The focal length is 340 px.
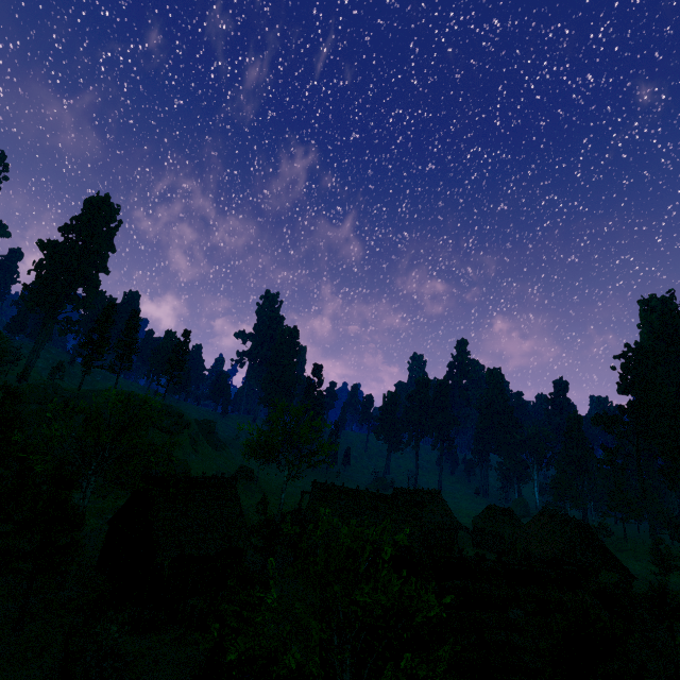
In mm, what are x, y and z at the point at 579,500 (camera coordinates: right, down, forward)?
(51134, 34354, 72562)

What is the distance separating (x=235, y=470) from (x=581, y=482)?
253ft

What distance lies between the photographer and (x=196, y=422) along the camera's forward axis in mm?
75812

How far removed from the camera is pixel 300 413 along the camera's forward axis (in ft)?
150

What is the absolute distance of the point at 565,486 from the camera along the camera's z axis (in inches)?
2896

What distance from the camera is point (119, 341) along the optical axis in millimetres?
68938

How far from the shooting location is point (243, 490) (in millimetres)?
60688

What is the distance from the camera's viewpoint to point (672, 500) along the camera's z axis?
237ft

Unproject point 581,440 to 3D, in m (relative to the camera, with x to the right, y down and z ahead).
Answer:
(56.56, 23.50, 79.56)

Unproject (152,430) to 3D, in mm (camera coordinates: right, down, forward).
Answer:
(-34455, 16691, 62469)

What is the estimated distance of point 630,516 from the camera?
63156 millimetres

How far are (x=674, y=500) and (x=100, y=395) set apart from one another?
116m

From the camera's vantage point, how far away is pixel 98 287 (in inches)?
3004

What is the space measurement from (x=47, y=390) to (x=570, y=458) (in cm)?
10146

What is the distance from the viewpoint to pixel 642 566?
53.0m

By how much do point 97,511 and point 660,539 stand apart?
233 ft
